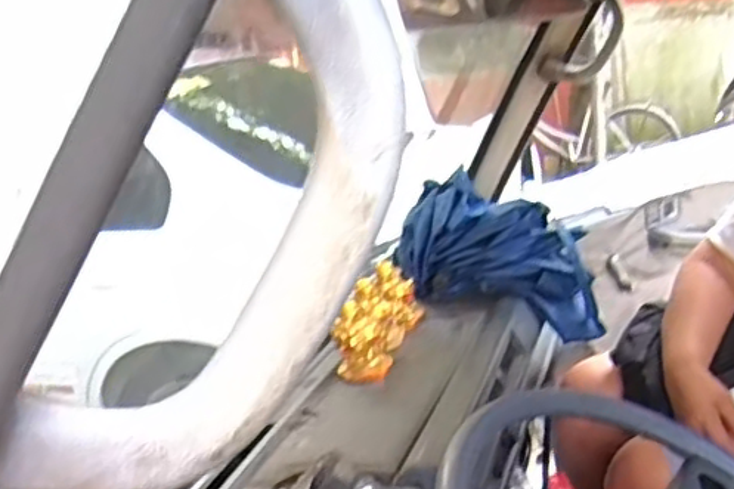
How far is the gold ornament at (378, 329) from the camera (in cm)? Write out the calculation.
Edge pixels: (403, 275), (339, 378)
Real size ≈ 15.5 cm
Size in the image = √((403 − 339)² + (378 − 275)²) = 121 px
Focal length ≈ 840 px
Distance from the camera = focal length × real size ÷ size in the image = 840 × 15.5 ÷ 121 = 107.6 cm
